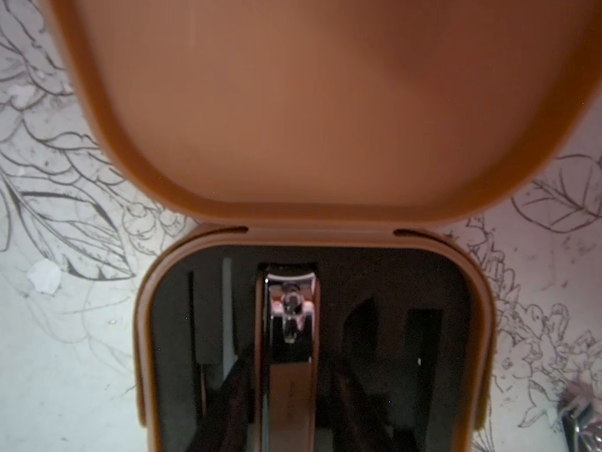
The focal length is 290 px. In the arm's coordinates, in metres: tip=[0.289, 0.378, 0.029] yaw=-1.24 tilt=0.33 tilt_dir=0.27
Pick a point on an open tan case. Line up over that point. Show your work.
Open tan case: pixel (145, 339)
Where the gripper would land: (292, 377)
Error right in the image: about -0.043 m
Error up in the image: about 0.016 m
Image right, in the arm's axes = (cos(yaw), sin(yaw)) = (cos(-1.24), sin(-1.24)) = (0.325, -0.946)
Image up, in the arm's axes = (-sin(yaw), cos(yaw)) = (0.946, 0.325)
Move = error right * image right + error up * image up = -0.043 * (0.325, -0.946) + 0.016 * (0.946, 0.325) = (0.001, 0.046) m
Target = tip + move = (0.289, 0.378) + (0.001, 0.046) = (0.290, 0.424) m
Length of the move = sqrt(0.001^2 + 0.046^2) = 0.046 m
Lined up before moving (within 0.02 m)? 0.046 >= 0.02, so no
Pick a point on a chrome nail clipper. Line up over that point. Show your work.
Chrome nail clipper: pixel (289, 316)
Where the gripper would land: (292, 377)
Error right in the image: about -0.001 m
Error up in the image: about 0.024 m
Image right, in the arm's axes = (cos(yaw), sin(yaw)) = (cos(-1.24), sin(-1.24)) = (0.325, -0.946)
Image up, in the arm's axes = (-sin(yaw), cos(yaw)) = (0.946, 0.325)
Move = error right * image right + error up * image up = -0.001 * (0.325, -0.946) + 0.024 * (0.946, 0.325) = (0.022, 0.009) m
Target = tip + move = (0.289, 0.378) + (0.022, 0.009) = (0.311, 0.387) m
Length of the move = sqrt(0.022^2 + 0.009^2) = 0.024 m
Lined up before moving (within 0.02 m)? 0.024 >= 0.02, so no
